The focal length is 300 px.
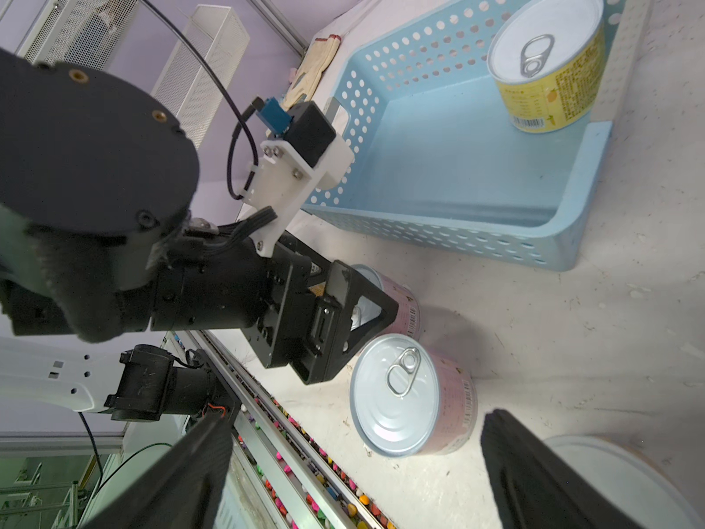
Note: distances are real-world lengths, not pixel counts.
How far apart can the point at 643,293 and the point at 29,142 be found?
0.290 meters

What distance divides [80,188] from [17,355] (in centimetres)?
36.5

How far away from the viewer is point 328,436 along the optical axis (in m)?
0.311

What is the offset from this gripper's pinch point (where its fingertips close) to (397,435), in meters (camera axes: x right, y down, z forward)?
(0.029, 0.056, 0.102)

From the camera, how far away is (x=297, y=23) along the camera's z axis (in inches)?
29.44

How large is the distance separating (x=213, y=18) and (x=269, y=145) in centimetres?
61.5

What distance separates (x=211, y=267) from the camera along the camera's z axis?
16.3 centimetres

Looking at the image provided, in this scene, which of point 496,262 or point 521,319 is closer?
point 521,319

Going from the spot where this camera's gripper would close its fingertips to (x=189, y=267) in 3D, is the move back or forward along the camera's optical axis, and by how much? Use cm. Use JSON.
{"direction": "forward", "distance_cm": 5.8}

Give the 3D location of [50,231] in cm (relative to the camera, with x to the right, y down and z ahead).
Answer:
(-7.4, -0.8, 7.3)

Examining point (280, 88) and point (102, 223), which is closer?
point (102, 223)

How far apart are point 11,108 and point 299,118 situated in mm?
125

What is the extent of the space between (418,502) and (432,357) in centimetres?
11.6

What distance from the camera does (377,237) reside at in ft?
1.169

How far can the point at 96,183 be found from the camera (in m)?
0.081

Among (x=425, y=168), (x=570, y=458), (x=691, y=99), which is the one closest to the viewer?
(x=570, y=458)

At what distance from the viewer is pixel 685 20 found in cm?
21.4

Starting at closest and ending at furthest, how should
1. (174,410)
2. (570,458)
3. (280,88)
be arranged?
(570,458), (174,410), (280,88)

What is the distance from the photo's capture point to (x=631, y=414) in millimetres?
173

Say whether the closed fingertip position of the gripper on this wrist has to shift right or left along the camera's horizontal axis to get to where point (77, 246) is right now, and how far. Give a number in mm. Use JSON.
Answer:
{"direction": "left", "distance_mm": 71}

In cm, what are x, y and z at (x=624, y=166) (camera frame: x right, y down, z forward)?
(19.5, -6.6, 21.1)

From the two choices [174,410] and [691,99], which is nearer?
[691,99]

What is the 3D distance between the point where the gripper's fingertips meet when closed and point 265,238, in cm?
12.3

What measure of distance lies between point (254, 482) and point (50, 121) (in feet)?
1.314

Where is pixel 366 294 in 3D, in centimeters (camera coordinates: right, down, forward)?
(0.9, 1.7, 18.6)

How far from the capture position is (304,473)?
1.038 feet

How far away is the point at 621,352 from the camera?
18.3 centimetres
